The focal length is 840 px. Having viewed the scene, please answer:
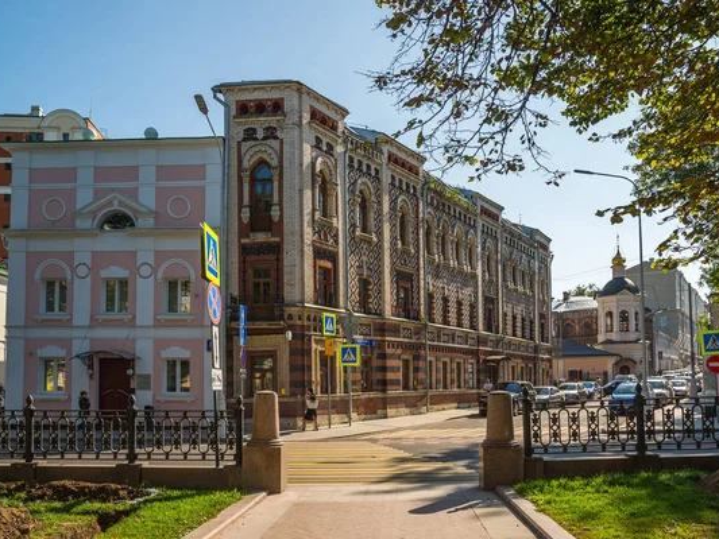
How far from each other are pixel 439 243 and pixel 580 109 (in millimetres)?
32859

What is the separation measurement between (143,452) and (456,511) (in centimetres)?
552

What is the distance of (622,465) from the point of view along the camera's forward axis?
12745 mm

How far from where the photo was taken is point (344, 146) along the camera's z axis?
34099 mm

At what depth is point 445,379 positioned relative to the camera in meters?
44.0

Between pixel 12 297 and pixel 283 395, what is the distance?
10.3 m

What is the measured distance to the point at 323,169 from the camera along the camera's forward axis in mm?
32855

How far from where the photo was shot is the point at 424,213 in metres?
41.9

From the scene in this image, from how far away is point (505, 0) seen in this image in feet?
31.4

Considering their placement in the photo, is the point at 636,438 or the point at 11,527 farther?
the point at 636,438

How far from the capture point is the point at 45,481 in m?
13.1

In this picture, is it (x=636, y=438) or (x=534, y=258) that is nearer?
(x=636, y=438)

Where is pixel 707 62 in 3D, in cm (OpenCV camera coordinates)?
(436, -259, 1045)

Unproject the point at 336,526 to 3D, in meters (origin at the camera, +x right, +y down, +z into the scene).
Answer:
(-0.28, 3.11, 10.14)

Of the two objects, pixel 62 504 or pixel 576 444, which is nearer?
pixel 62 504

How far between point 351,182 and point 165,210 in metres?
8.42

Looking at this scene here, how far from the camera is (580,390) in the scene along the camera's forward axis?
52.0 meters

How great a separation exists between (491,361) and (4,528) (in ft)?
137

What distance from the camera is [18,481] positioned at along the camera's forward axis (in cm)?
1303

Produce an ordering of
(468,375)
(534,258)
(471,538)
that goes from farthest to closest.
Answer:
(534,258)
(468,375)
(471,538)

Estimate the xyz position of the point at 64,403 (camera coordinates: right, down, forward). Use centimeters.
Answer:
(-1034, 470, 2939)

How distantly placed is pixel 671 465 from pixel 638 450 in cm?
55

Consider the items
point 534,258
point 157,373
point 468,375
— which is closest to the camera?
point 157,373
